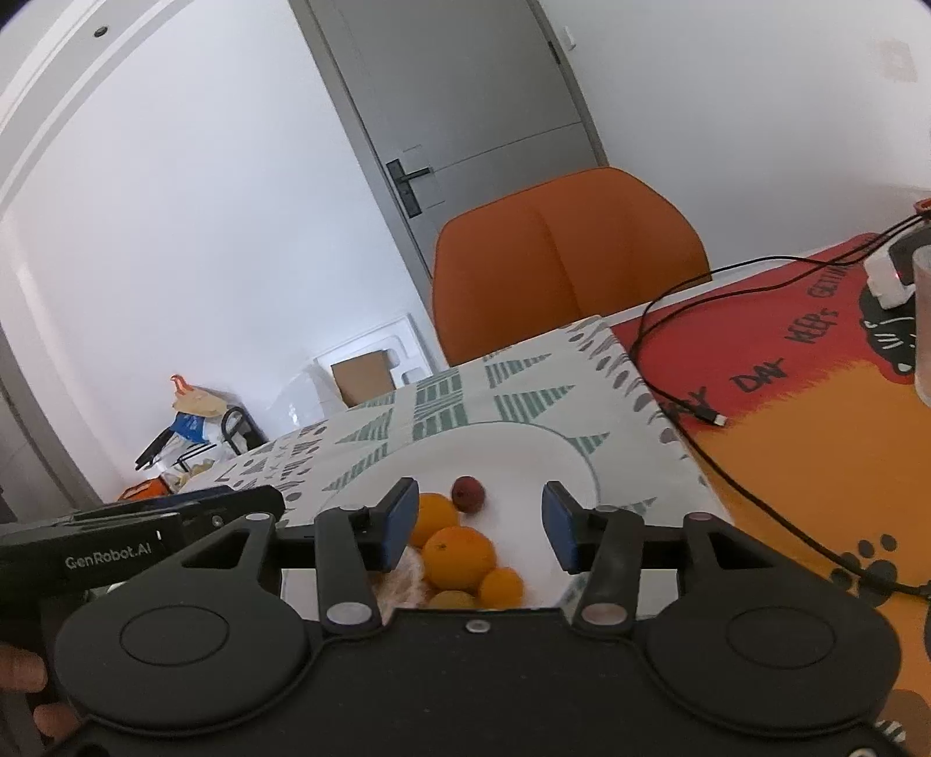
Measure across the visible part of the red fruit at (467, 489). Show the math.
Real span ≈ 2.5 cm
Endpoints: (467, 476), (467, 513)
Apparent span = 513 − 476 = 37 px
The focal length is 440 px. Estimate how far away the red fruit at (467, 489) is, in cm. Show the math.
Depth = focal length × real span ÷ apparent span = 440 × 2.5 ÷ 37 = 29.7 cm
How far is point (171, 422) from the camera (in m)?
1.85
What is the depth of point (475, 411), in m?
0.41
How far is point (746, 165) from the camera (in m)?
0.70
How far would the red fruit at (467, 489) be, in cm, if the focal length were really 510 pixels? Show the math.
Depth = focal length × real span ÷ apparent span = 510 × 2.5 ÷ 37 = 34.5 cm
